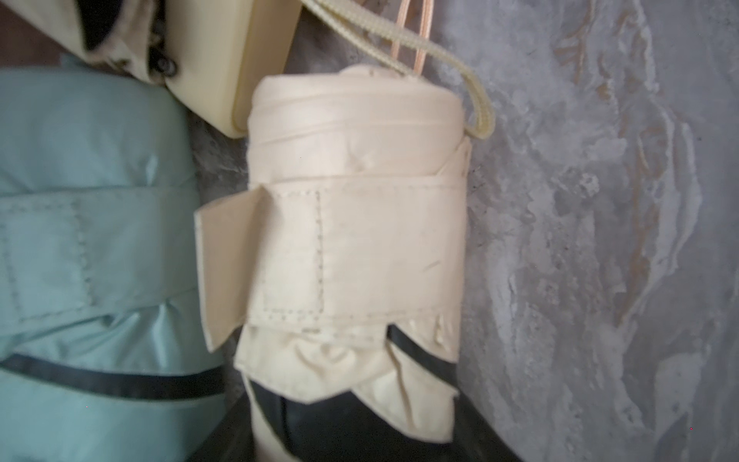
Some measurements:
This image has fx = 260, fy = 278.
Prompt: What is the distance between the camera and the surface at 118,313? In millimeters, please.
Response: 67

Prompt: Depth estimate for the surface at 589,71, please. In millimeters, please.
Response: 105

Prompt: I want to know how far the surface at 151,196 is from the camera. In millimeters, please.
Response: 74

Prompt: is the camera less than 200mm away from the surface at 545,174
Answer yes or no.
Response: yes

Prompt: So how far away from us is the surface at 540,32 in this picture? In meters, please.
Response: 0.104

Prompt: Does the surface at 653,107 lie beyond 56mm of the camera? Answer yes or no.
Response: yes

